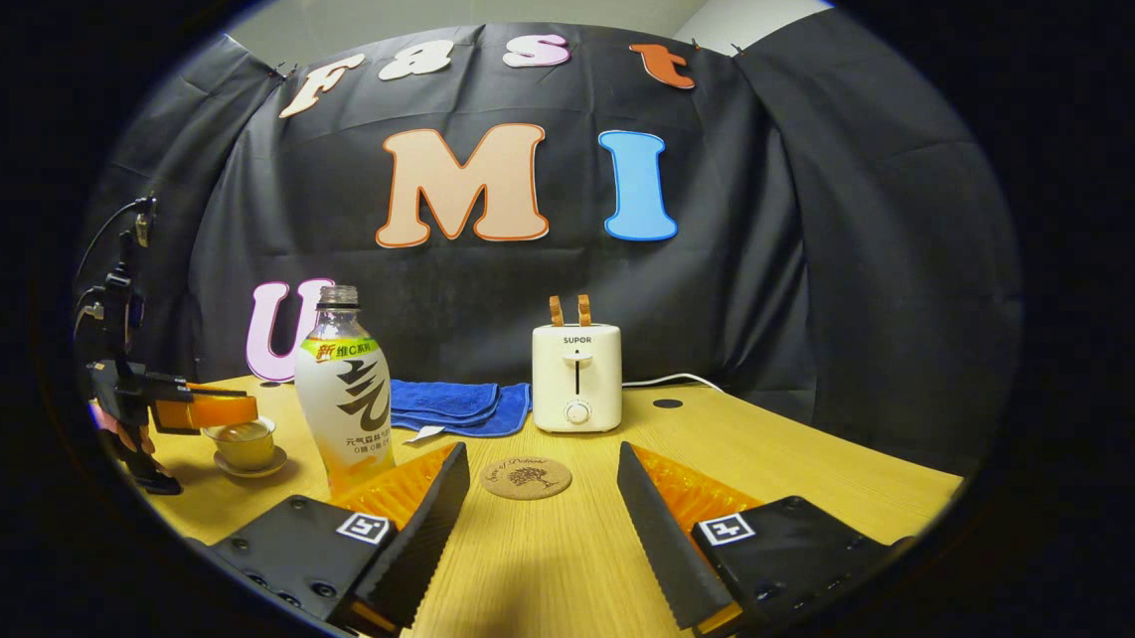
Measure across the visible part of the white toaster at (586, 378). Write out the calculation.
Actual span ≈ 12.1 cm
Edges: (532, 378), (621, 378)
Apparent span = 621 - 532 = 89 px
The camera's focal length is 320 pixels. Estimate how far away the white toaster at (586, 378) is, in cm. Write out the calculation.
Depth = focal length · actual span / apparent span = 320 · 12.1 / 89 = 43.5 cm
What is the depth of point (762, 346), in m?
0.567
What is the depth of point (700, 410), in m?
0.452
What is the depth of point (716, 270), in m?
0.600
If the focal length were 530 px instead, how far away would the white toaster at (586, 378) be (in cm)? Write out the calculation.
Depth = focal length · actual span / apparent span = 530 · 12.1 / 89 = 72.1 cm
